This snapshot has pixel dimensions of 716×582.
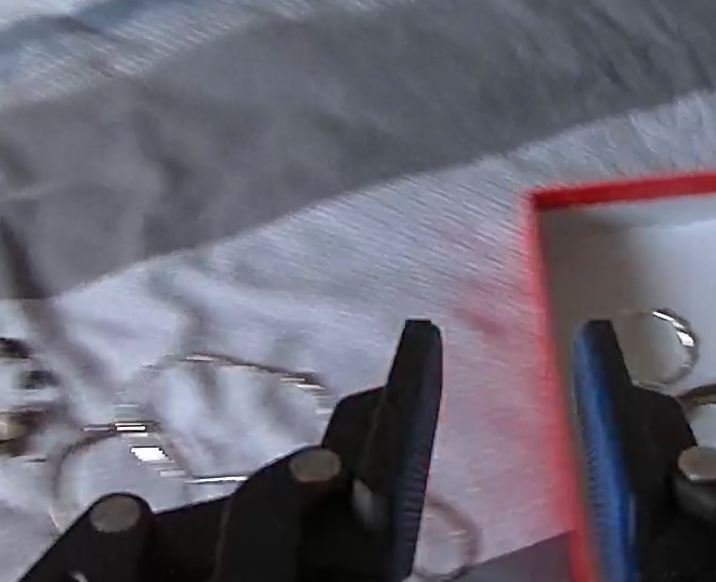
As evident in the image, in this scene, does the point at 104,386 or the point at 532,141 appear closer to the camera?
the point at 104,386

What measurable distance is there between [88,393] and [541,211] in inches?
8.99

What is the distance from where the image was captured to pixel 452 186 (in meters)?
0.321

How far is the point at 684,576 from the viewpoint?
0.222 ft

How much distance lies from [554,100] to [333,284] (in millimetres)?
156

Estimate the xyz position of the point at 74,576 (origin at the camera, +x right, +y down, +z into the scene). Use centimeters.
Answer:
(-3.6, 3.5, 7.1)

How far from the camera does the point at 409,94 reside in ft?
1.171

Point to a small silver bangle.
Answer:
(669,341)

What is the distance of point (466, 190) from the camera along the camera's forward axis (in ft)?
1.047

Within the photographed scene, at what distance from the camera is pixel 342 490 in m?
0.084

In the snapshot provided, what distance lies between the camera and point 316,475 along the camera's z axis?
84 mm

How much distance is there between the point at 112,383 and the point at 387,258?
0.146 metres

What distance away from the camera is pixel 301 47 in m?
0.392

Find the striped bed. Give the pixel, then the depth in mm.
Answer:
(258, 0), 426 mm

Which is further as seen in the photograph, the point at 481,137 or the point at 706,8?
the point at 706,8

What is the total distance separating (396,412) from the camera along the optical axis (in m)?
0.097

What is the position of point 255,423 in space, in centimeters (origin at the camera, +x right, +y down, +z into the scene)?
(-4.5, 5.7, 28.3)

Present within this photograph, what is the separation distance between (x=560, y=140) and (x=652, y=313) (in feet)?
0.343

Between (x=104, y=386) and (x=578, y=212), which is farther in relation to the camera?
(x=104, y=386)
